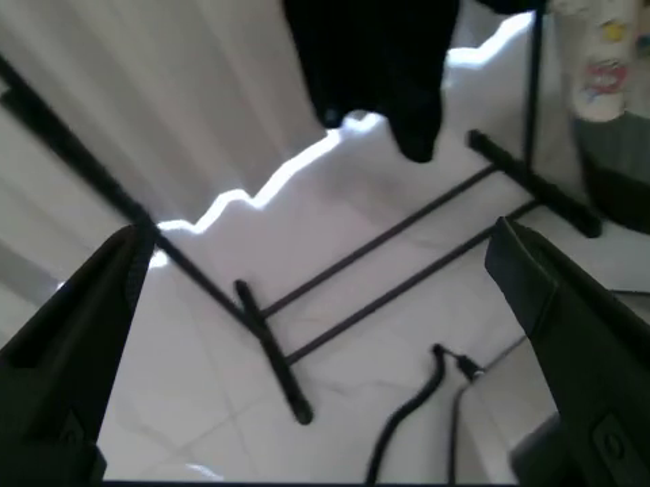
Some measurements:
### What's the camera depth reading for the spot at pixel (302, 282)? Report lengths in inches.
42.9

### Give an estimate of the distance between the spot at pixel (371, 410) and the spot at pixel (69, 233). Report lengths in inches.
33.2

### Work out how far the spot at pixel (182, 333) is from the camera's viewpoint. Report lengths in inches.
42.7

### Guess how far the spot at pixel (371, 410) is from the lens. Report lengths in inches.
34.9

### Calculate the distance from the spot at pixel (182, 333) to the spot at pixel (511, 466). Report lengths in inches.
31.2

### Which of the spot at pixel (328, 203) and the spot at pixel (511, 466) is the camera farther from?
spot at pixel (328, 203)

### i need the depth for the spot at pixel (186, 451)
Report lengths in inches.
36.2

